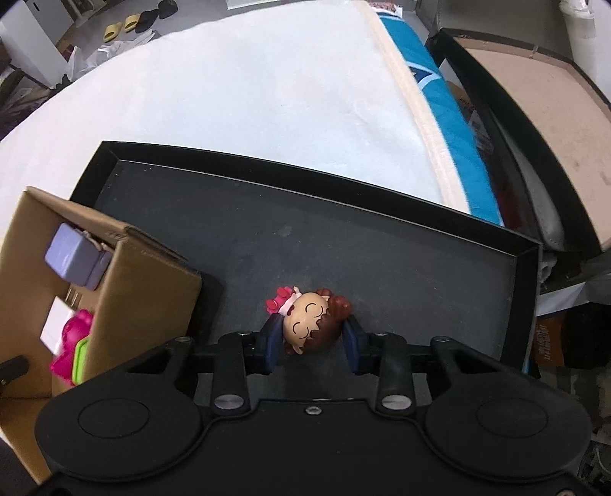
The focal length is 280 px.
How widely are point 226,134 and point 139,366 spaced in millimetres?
227

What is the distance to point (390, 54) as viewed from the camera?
255 mm

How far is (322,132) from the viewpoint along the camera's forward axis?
234mm

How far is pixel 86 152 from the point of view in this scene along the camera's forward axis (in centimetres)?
25.5

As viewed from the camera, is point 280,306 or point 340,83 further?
point 340,83

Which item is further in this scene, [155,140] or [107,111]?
[107,111]

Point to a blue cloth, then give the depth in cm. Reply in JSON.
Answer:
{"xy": [431, 94], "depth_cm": 24.2}

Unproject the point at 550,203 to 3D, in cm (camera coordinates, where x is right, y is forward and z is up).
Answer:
(25.3, 22.4, 5.2)

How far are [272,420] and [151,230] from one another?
0.222 meters

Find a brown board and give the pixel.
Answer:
(542,99)

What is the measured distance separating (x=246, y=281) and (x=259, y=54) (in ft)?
0.860

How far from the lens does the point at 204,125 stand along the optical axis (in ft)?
0.813

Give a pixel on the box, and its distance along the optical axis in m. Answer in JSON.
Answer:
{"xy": [141, 290], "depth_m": 0.123}

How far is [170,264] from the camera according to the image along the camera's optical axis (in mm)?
143

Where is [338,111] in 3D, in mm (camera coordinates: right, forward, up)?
(22, 238, 129)

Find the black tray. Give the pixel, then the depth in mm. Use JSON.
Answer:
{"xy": [267, 229], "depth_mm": 213}

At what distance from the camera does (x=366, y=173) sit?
0.221 meters

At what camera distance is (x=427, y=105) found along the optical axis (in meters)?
0.233

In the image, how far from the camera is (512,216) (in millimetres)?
287

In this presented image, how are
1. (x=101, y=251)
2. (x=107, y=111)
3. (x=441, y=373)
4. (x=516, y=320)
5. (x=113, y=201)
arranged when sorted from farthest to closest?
(x=107, y=111)
(x=113, y=201)
(x=101, y=251)
(x=516, y=320)
(x=441, y=373)

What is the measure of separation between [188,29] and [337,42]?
9.73 inches
